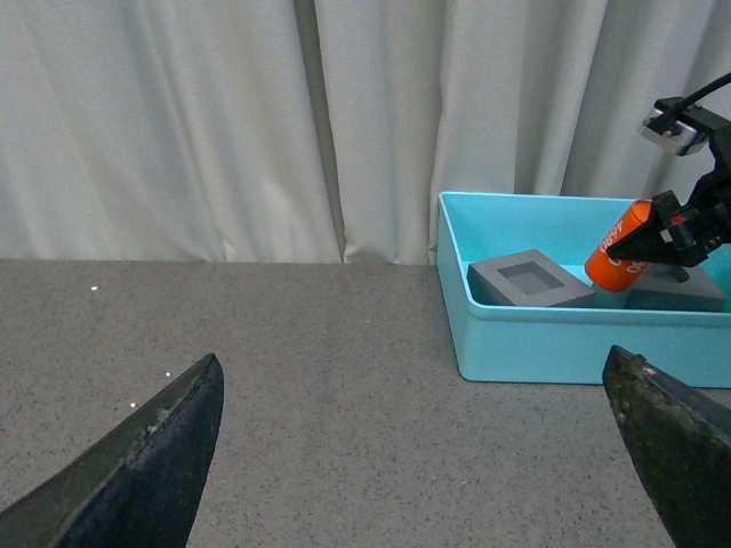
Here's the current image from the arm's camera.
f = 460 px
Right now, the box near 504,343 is 13.2 in from the gripper tips.
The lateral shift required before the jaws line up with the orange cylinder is 9.0 in to the right.
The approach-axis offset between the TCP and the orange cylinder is 11.9 in.
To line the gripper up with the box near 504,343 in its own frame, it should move 4.6 in to the right and 7.4 in down.
